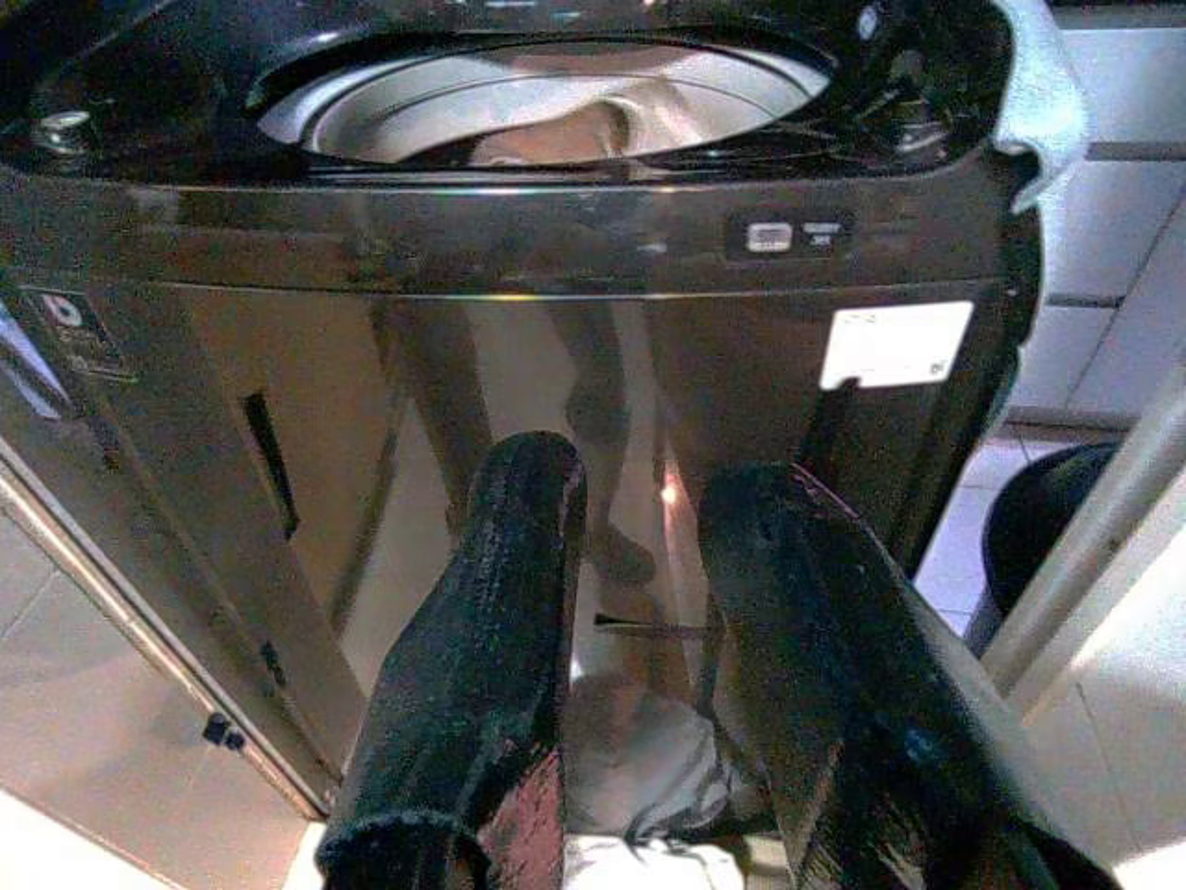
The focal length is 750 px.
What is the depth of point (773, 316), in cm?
30.9
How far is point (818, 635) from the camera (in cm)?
6.6
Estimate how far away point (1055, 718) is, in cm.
35.9
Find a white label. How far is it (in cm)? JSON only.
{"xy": [897, 343], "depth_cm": 31.5}
